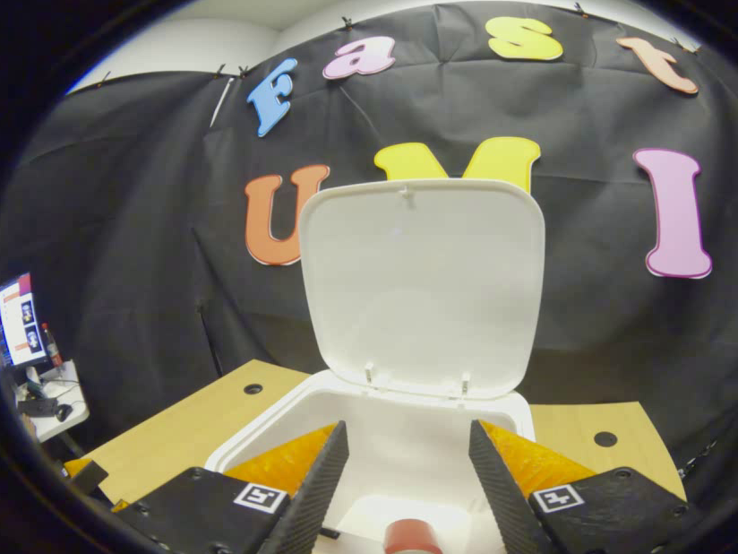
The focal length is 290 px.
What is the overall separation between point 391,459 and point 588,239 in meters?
0.51

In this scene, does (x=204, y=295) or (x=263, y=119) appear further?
(x=204, y=295)

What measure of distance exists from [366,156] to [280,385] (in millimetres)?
691

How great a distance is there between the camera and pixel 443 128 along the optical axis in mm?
520

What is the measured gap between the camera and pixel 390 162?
1.920 ft

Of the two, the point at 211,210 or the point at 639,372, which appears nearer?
the point at 639,372

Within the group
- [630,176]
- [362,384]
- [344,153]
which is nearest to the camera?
[362,384]

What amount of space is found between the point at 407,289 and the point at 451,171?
1.371ft

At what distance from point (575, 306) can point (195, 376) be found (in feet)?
4.05

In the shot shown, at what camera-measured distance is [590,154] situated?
37.6cm

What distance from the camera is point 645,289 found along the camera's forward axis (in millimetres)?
338

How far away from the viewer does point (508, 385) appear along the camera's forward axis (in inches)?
7.74

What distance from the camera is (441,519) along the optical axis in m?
0.22

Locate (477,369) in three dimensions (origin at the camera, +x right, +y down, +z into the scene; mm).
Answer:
(88, 86, 210)

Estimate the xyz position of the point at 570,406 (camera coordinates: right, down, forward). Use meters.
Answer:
(0.447, 0.328, 0.462)

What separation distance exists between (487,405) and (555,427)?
417 mm

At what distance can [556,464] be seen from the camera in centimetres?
7.0

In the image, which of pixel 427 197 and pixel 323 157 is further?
pixel 323 157

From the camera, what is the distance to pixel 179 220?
861 mm

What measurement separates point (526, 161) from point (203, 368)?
1250 mm

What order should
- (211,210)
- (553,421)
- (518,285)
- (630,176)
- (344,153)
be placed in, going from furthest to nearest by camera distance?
(211,210) > (344,153) > (553,421) > (630,176) > (518,285)

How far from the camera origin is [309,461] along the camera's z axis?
9.8 centimetres

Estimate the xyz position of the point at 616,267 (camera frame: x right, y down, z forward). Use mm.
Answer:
(439, -33, 371)
